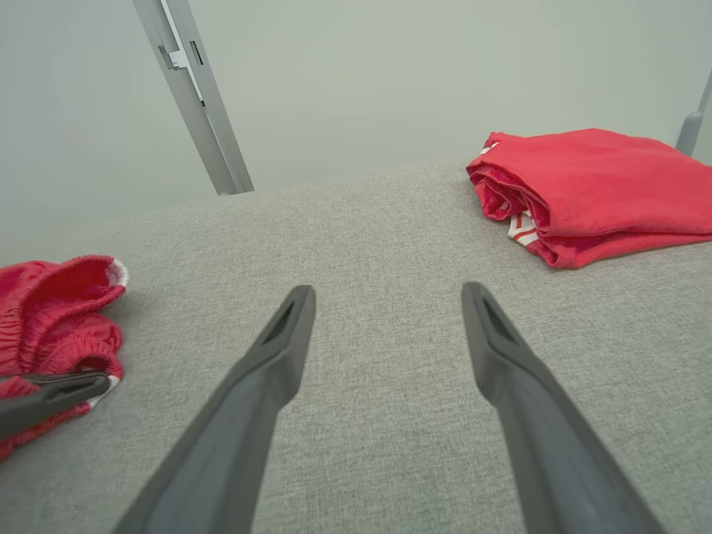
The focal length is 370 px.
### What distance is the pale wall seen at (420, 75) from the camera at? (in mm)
Around 631 mm.

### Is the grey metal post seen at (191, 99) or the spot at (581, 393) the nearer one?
the spot at (581, 393)

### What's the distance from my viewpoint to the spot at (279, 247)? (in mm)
It's 296 mm away.

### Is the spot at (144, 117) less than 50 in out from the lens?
Yes.

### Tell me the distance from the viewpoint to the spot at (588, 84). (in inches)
I'd estimate 26.0 in.

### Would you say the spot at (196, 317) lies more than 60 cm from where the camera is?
No.

